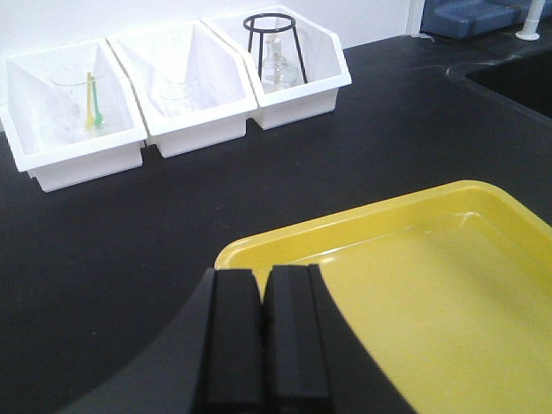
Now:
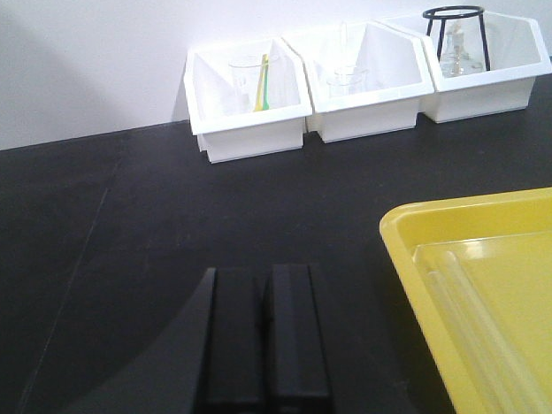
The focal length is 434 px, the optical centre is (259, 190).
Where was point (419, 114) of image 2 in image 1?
[249, 120]
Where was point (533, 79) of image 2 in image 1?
[337, 89]
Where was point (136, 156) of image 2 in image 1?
out of view
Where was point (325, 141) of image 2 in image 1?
[164, 156]
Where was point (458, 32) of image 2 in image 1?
[276, 41]
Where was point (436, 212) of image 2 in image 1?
[261, 246]
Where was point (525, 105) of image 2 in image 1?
[333, 108]
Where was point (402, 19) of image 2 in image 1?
[226, 18]
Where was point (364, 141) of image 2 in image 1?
[200, 155]
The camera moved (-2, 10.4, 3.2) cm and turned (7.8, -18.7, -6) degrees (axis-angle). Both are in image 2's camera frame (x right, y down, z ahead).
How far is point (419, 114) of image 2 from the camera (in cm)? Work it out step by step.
Match in image 1: (249, 120)
Lens distortion: small
Without the rotation = (249, 120) rotated by (-7.8, 18.7, 6) degrees = (399, 185)
Parallax in y = 185 - 114 = 71 px
Pixels from centre = 185 - 190 = -5 px
Depth = (focal length * move down - pixels from centre * move ahead) / parallax = (434 * 10.4 - (-5) * 3.2) / 71 = (4513.6 - (-16)) / 71 = 4529.6 / 71 = 63.8 cm
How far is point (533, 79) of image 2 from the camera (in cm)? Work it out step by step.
Match in image 1: (337, 89)
Lens distortion: small
Without the rotation = (337, 89) rotated by (-7.8, 18.7, 6) degrees = (503, 159)
Parallax in y = 159 - 79 = 80 px
Pixels from centre = 159 - 190 = -31 px
Depth = (focal length * move down - pixels from centre * move ahead) / parallax = (434 * 10.4 - (-31) * 3.2) / 80 = (4513.6 - (-99.2)) / 80 = 4612.8 / 80 = 57.7 cm
